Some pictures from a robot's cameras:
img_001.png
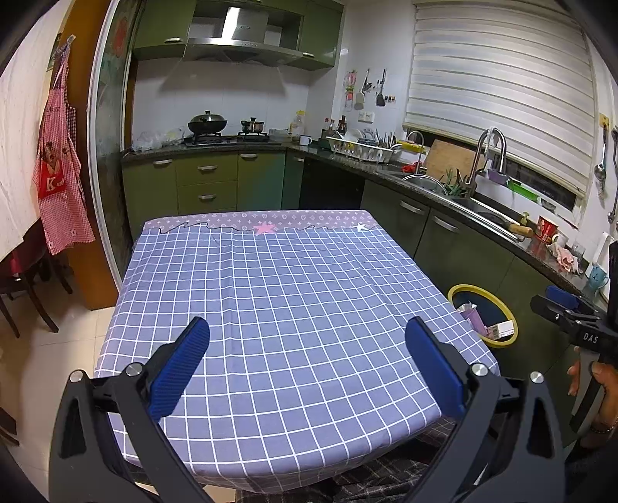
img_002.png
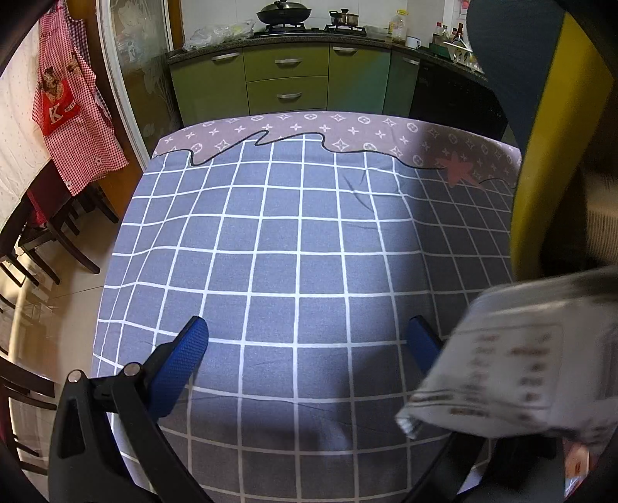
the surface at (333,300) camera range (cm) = 12
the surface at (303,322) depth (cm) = 12
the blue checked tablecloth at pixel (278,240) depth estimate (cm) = 15
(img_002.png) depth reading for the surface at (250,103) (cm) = 112
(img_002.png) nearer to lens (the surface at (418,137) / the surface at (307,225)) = surface at (307,225)
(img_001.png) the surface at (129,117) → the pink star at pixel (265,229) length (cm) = 185
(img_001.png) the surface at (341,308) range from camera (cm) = 37
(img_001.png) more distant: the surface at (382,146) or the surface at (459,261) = surface at (382,146)
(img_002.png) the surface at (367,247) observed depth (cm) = 14
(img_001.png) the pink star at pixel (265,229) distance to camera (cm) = 58
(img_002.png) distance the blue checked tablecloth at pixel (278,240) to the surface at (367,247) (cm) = 5
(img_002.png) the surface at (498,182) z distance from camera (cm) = 20
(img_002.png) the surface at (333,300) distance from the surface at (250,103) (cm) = 136
